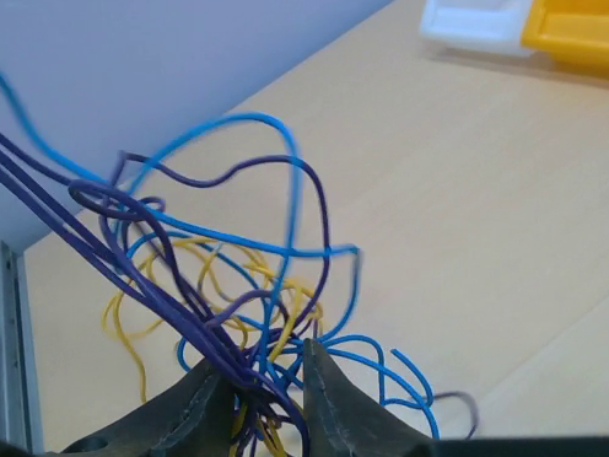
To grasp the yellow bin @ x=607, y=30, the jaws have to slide right.
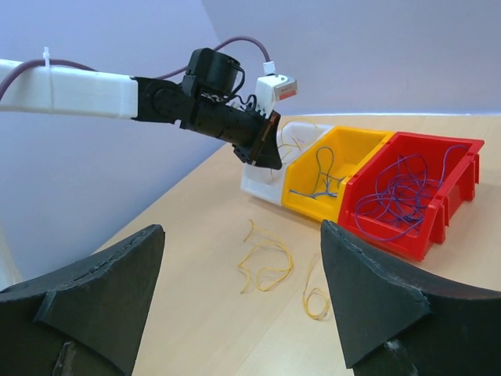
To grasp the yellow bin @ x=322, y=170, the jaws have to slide right.
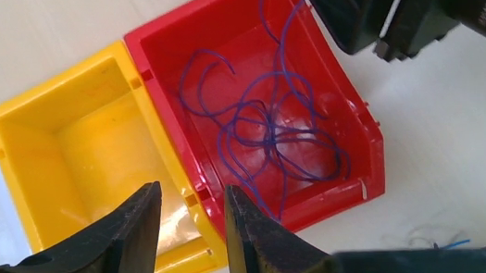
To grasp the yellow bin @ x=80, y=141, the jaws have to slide left.
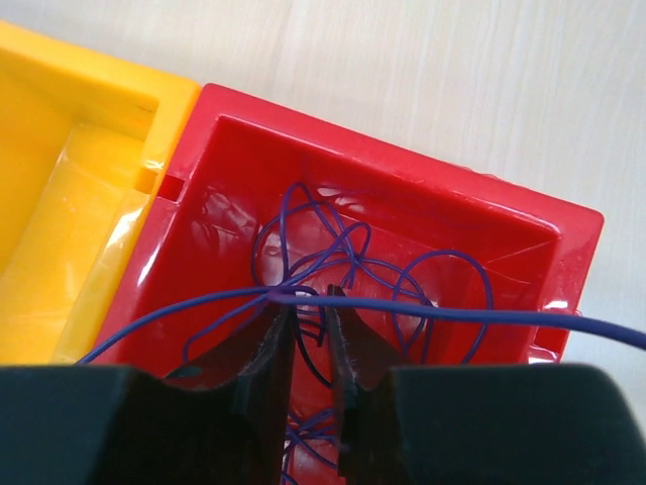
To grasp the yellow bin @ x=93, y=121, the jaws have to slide left.
